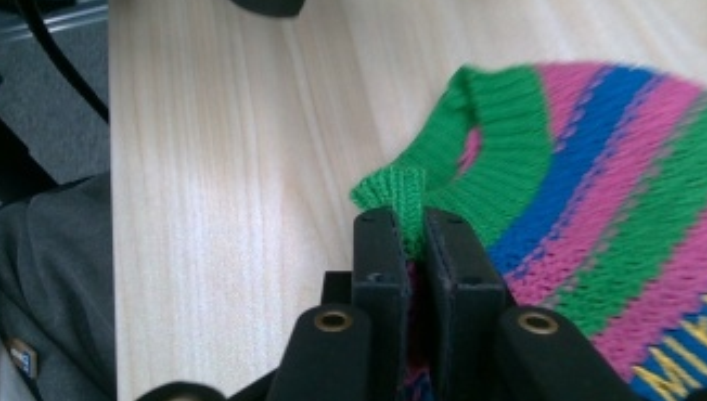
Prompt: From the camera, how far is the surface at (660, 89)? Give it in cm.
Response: 13.6

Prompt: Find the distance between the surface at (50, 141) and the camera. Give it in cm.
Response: 96.1

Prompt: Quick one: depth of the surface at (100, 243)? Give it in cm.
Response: 28.1

